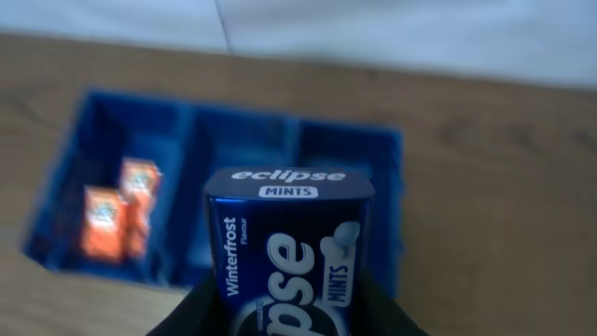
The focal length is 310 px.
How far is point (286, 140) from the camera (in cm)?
27.7
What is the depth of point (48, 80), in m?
0.388
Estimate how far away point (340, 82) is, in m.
0.395
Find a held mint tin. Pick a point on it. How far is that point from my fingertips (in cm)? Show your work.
Where the fingertips would meet: at (297, 264), depth: about 9.9 cm
Held mint tin: at (289, 243), depth: about 6.7 cm
Ahead = object depth - fingertip depth = 6.7 - 9.9 = -3.2 cm
Right of the fingertips: about -0.2 cm
Down from the fingertips: about -1.5 cm
Straight-line distance = sqrt(ahead^2 + right^2 + down^2) = sqrt((-3.2)^2 + (-0.2)^2 + (-1.5)^2) = 3.5 cm
